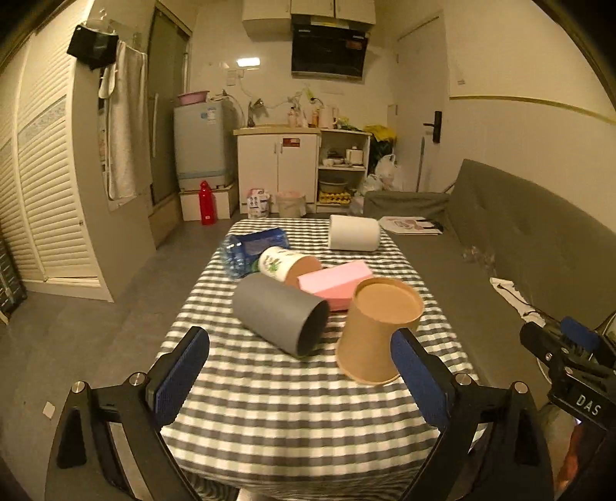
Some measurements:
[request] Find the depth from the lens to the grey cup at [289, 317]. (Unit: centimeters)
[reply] Its depth is about 22.8 centimeters.
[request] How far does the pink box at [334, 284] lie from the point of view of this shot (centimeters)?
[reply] Estimated at 29.5 centimeters.
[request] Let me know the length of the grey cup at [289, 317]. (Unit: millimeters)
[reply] I'd put the grey cup at [289, 317] at 113 millimeters.
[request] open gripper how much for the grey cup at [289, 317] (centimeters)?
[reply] 6.3 centimeters or so.
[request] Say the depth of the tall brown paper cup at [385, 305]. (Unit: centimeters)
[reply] It's 21.3 centimeters away.
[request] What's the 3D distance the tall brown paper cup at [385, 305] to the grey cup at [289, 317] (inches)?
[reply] Close to 3.7 inches.
